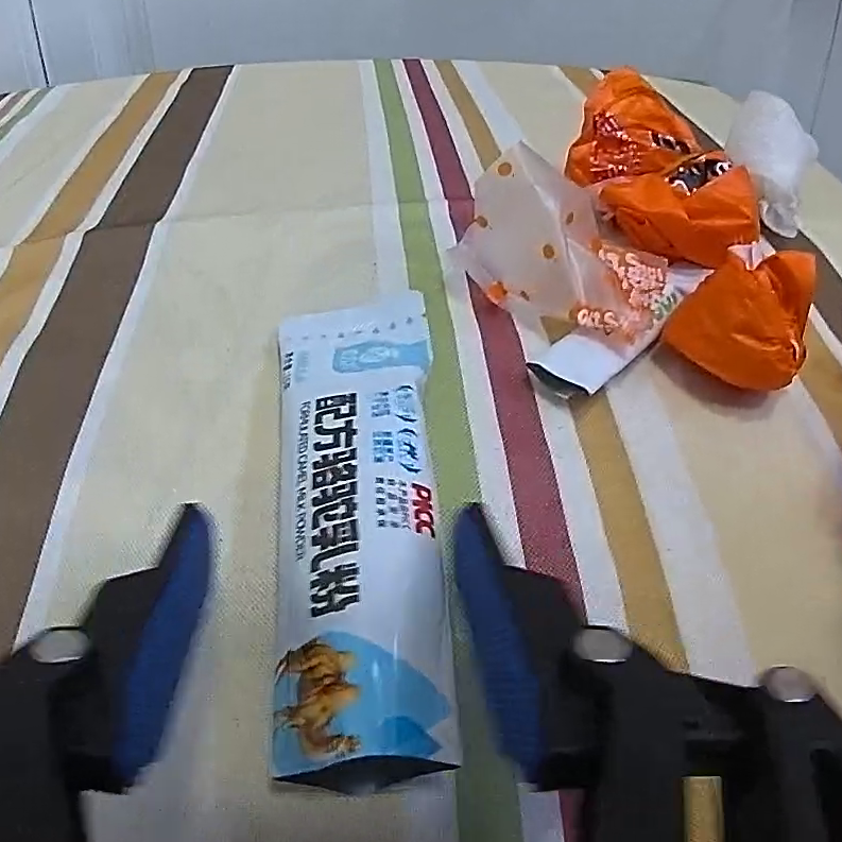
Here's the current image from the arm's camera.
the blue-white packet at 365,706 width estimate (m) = 0.032
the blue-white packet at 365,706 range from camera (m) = 0.099
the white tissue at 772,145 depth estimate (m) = 0.231
